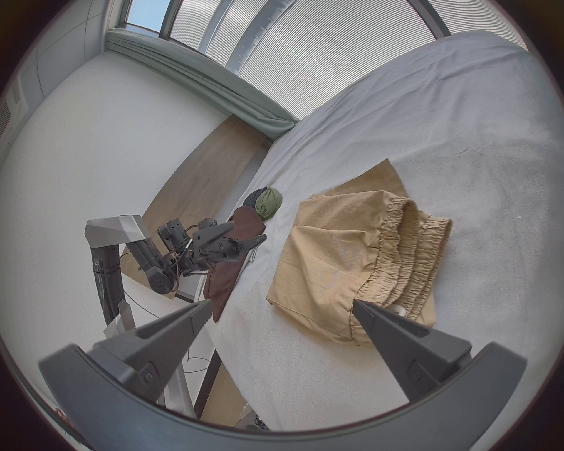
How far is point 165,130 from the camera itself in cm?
86.7

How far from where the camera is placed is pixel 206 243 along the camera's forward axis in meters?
0.22

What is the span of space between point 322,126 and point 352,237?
2.050 feet

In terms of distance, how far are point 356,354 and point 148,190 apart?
119.5cm

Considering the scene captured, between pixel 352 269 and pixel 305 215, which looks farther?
pixel 305 215

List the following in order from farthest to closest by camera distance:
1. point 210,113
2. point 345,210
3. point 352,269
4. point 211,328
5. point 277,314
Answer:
point 210,113, point 211,328, point 277,314, point 345,210, point 352,269

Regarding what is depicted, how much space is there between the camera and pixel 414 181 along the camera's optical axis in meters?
0.18

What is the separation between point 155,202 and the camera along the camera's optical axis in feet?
2.54

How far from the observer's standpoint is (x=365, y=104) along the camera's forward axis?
40.9 centimetres

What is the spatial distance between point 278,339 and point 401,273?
0.21m

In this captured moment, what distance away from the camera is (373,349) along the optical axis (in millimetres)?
121

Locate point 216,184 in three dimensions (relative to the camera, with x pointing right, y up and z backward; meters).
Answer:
(-0.461, 0.291, -1.008)

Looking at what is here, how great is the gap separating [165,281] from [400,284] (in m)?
0.39

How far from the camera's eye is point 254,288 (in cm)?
36.4

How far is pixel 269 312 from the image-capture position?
27.6 centimetres

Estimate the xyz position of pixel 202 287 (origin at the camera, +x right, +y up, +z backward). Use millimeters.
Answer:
(-417, -325, -719)

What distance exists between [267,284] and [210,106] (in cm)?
158.5

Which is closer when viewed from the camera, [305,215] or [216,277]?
[305,215]

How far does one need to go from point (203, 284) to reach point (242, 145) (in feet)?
3.55

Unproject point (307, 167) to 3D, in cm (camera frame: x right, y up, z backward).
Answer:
(8.6, 19.6, -48.8)

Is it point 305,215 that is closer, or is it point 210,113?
point 305,215

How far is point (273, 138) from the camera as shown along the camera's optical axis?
128.6 centimetres

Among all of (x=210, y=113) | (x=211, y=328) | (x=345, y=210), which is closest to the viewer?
(x=345, y=210)
